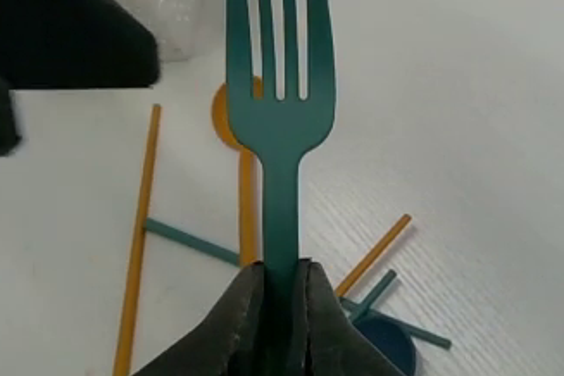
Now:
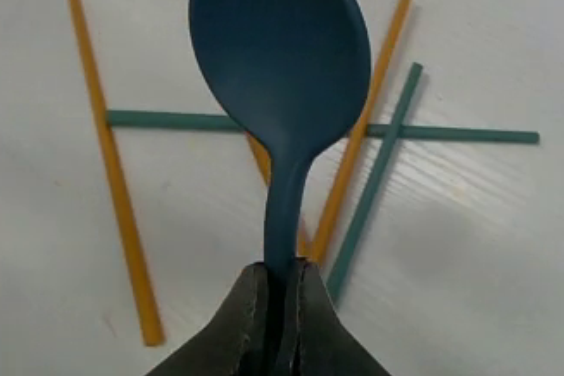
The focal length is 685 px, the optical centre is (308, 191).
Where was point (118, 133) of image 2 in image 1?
[148, 237]
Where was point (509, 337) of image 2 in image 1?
out of view
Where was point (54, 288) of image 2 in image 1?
[59, 339]
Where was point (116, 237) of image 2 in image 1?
[118, 315]
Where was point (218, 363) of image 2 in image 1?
on the gripper
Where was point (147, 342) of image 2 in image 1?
out of view
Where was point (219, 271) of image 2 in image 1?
hidden
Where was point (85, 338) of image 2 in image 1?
out of view
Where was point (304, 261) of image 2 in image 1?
on the gripper
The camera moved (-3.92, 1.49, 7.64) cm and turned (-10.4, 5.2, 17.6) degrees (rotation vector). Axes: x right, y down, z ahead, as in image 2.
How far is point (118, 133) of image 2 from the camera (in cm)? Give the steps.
In image 1: (148, 237)
Lens distortion: small
Corrected for the turn = (148, 237) rotated by (10.4, -5.2, -17.6) degrees = (85, 171)
Parallax in y = 171 - 133 = 38 px
Pixels from centre = 171 - 191 = -20 px
Depth = (focal length * move down - pixels from centre * move ahead) / parallax = (685 * 1.49 - (-20) * 7.64) / 38 = (1020.65 - (-152.8)) / 38 = 1173.45 / 38 = 30.9 cm
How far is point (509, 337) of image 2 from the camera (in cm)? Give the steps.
In image 1: out of view, so can't triangulate
Depth by eye ~ 25.0 cm
